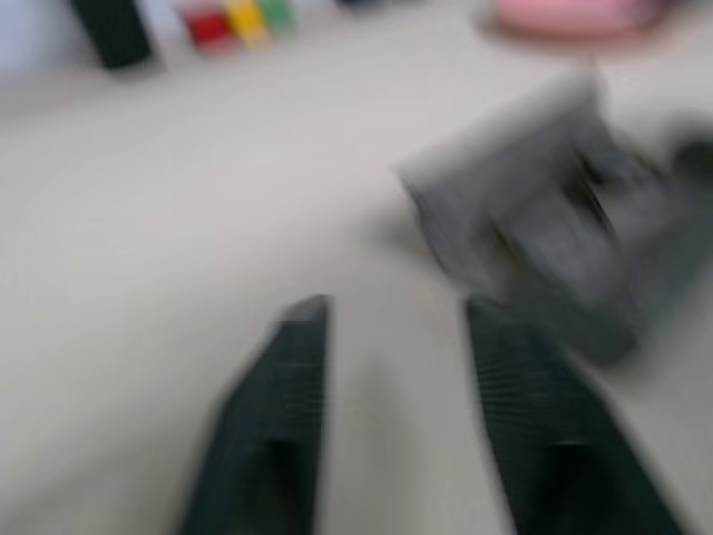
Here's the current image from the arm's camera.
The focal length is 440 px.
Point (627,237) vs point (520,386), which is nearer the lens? point (520,386)
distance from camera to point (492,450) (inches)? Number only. 3.2
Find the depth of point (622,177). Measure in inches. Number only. 7.4
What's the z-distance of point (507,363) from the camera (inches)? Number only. 3.0
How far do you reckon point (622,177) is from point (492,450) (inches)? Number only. 6.2
